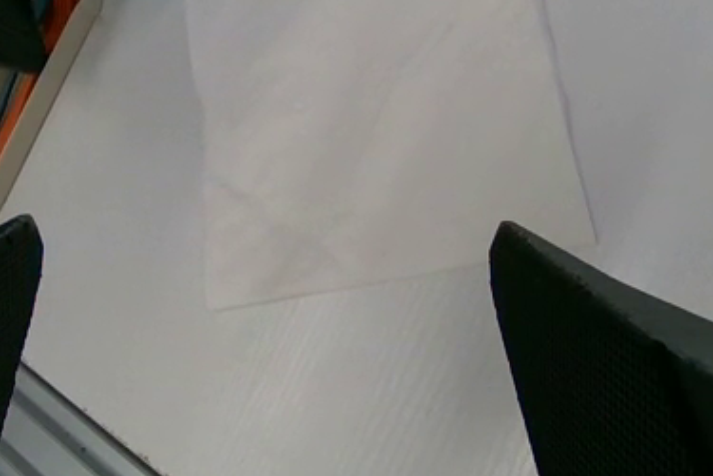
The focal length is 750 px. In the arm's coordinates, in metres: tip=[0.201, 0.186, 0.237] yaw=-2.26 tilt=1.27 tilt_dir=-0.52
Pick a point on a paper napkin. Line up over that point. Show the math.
Paper napkin: pixel (388, 115)
Where the gripper would land: (506, 331)
Offset right in the image ≈ -0.048 m
Offset up in the image ≈ 0.111 m
Image right, in the arm's axes = (cos(yaw), sin(yaw)) = (cos(-2.26), sin(-2.26)) = (-0.636, -0.772)
Image up, in the arm's axes = (-sin(yaw), cos(yaw)) = (0.772, -0.636)
Move = offset right × image right + offset up × image up = -0.048 × (-0.636, -0.772) + 0.111 × (0.772, -0.636) = (0.116, -0.034) m
Goal = tip + move = (0.201, 0.186) + (0.116, -0.034) = (0.317, 0.152) m
Length of the move = √(0.116² + (-0.034)²) = 0.121 m
Lined up already (within 0.02 m)? 0.121 ≥ 0.02, so no
